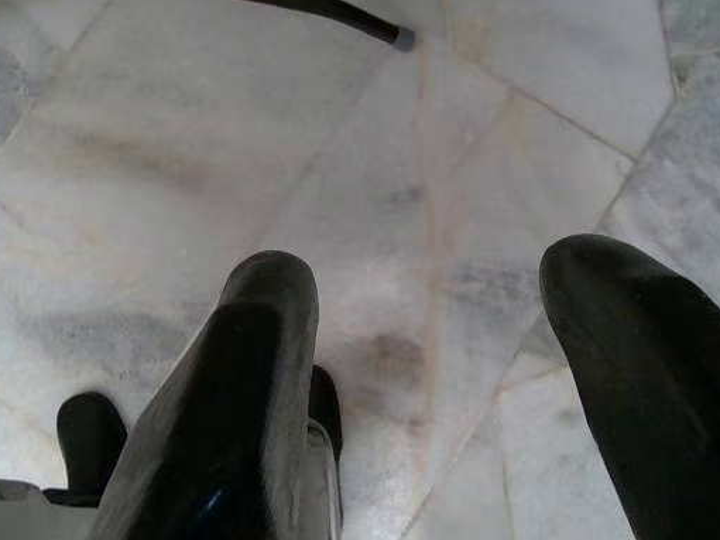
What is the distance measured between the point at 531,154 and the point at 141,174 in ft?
1.489

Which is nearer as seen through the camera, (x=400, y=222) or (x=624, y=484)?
(x=624, y=484)

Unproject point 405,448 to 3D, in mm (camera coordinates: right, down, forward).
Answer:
(52, 197, 638)

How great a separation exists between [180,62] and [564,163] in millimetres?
467

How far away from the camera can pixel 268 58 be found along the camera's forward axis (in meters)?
0.671

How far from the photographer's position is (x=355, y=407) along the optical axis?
643 millimetres

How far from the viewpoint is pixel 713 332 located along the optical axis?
0.218 feet

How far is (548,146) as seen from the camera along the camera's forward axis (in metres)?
0.656

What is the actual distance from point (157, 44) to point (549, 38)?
1.537ft

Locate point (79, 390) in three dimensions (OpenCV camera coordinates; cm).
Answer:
(-31.5, 13.6, 65.2)

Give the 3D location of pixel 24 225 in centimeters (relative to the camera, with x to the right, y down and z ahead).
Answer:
(-39.0, -5.2, 66.7)

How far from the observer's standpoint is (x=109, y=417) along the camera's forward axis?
63.7 cm

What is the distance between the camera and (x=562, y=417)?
63.3 cm

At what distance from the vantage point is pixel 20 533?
14.93 inches

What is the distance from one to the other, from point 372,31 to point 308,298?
23.53 inches

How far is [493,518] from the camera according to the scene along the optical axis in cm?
63.1

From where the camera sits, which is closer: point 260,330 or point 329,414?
point 260,330

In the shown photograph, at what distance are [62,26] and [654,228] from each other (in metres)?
0.740

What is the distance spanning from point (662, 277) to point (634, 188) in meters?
0.646

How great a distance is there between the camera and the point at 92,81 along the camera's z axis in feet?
2.219

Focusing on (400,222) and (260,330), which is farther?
(400,222)
